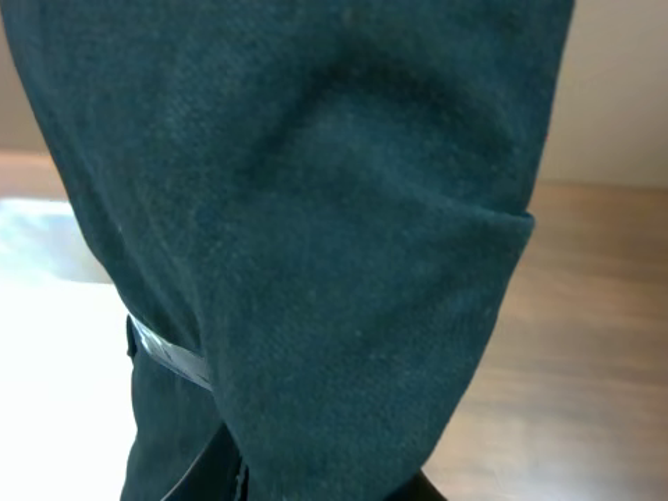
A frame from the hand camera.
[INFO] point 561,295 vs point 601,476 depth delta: 3.4 inches
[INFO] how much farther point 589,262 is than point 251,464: 18.9 inches
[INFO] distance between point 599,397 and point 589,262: 6.2 inches
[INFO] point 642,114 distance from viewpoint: 19.0 inches
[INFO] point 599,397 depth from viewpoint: 18.4 inches
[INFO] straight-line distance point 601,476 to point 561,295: 7.2 inches
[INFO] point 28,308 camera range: 17.4 inches
